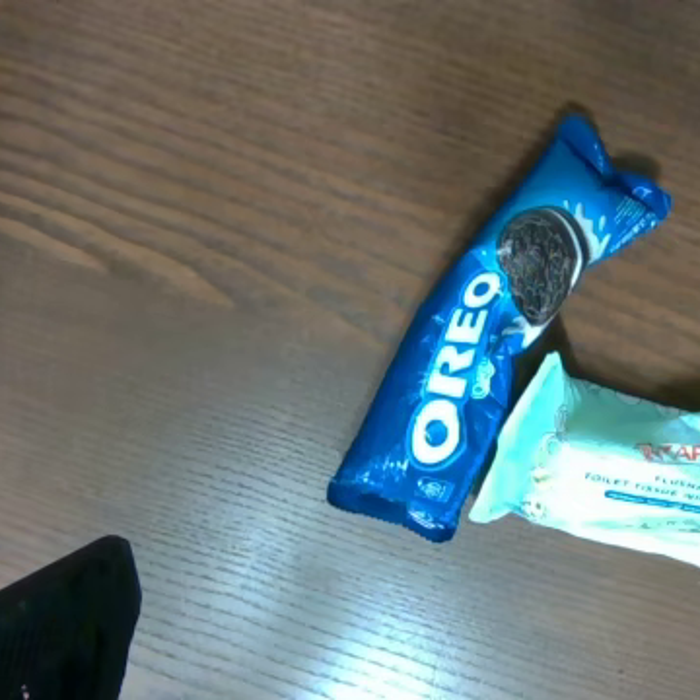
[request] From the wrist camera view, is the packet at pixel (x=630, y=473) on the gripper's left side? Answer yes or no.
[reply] No.
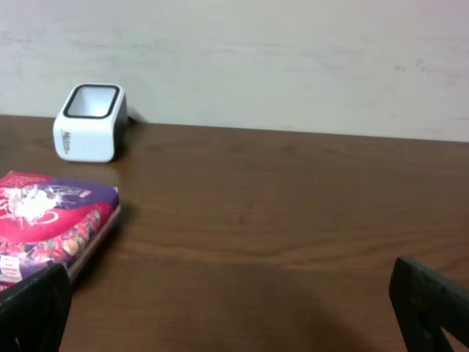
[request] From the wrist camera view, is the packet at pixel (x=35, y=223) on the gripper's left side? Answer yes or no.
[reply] Yes.
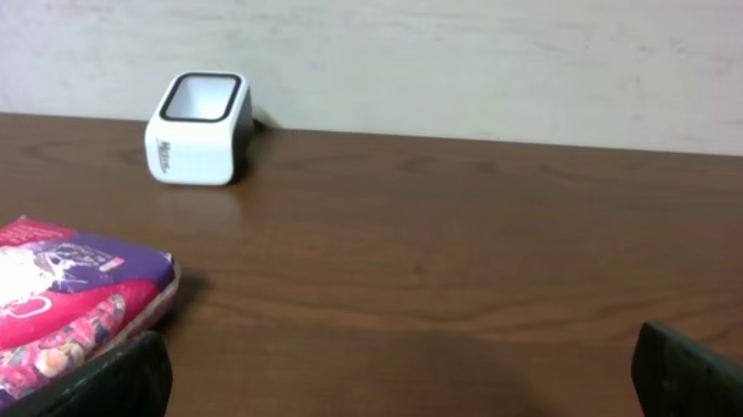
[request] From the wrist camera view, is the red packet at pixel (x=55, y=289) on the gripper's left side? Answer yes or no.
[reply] Yes.
